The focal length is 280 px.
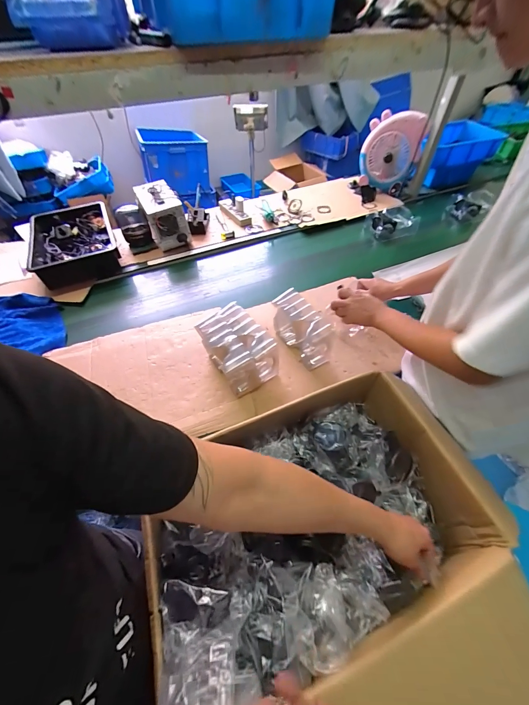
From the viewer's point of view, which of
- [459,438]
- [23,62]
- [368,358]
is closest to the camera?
[23,62]

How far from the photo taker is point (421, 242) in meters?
1.046

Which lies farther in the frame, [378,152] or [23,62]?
[378,152]

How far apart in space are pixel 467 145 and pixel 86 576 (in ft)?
5.089

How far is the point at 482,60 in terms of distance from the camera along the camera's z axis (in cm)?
53.1

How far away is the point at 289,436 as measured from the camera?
0.609 metres

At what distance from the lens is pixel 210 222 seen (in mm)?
1114

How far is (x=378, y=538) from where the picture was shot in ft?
1.281

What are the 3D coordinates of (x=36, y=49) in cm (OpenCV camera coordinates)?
(-27.3, -36.2, 33.9)

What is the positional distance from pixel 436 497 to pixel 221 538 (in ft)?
1.283

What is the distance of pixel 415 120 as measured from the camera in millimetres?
990

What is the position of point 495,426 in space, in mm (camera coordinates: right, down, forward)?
(438, 139, 537)

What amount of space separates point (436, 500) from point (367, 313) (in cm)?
38.5

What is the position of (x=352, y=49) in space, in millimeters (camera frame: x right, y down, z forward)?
(137, -470, 440)

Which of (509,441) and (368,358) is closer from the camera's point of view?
(509,441)

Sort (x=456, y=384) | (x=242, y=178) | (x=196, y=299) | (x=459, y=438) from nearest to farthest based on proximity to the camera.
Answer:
1. (x=456, y=384)
2. (x=459, y=438)
3. (x=196, y=299)
4. (x=242, y=178)

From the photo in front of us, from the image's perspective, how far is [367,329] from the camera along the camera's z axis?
0.784m

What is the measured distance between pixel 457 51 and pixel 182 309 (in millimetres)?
838

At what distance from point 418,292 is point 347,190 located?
0.723m

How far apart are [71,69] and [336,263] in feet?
2.775

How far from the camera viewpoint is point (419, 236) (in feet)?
3.471

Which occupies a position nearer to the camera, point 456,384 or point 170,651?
point 170,651

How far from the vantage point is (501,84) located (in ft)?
5.565
